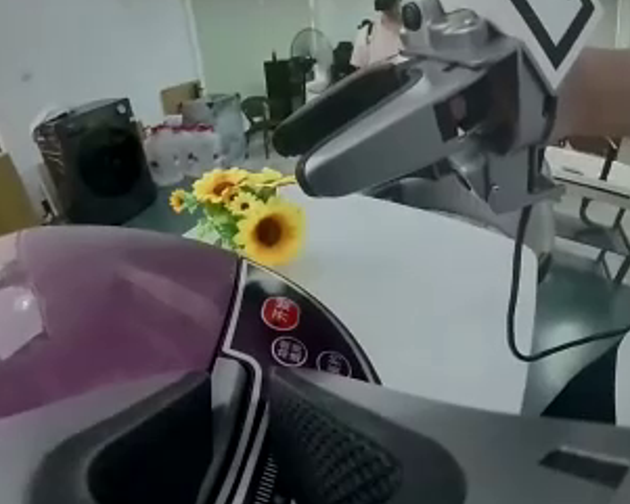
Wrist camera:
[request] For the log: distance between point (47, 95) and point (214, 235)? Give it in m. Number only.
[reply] 2.84
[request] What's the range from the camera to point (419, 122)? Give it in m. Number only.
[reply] 0.14
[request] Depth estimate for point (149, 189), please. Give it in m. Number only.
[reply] 2.22
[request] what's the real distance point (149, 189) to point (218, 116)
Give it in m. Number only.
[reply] 1.37
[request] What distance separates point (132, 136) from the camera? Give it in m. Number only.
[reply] 1.90
